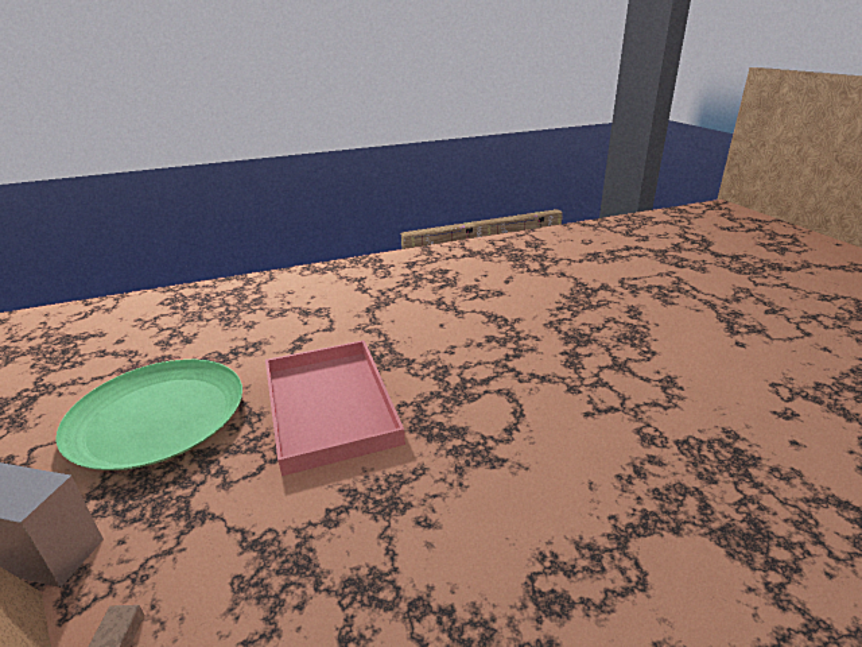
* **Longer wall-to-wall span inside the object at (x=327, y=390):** 18cm
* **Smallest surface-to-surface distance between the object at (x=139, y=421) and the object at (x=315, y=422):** 3cm
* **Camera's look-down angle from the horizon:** 30 degrees
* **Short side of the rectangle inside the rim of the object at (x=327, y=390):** 12cm
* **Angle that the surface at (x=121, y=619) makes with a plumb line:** 89 degrees
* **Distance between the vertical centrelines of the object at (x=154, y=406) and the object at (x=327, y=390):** 19cm
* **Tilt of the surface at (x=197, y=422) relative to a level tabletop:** 0 degrees
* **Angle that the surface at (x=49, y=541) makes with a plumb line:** 0 degrees
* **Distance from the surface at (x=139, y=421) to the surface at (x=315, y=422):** 20cm
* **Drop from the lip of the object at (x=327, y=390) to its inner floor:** 2cm
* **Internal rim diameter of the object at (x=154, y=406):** 19cm
